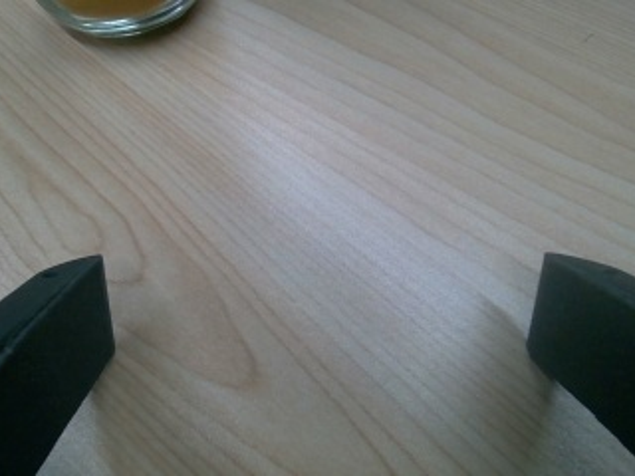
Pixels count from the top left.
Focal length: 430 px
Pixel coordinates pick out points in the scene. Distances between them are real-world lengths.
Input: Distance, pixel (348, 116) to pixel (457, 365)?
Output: ~8.0 cm
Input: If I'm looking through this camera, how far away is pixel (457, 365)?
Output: ~10.7 cm
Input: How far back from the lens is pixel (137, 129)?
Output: ~12.9 cm
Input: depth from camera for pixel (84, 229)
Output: ~11.3 cm
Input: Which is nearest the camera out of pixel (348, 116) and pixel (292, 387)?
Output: pixel (292, 387)
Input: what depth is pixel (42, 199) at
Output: ~11.6 cm
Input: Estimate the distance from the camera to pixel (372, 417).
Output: ~10.0 cm
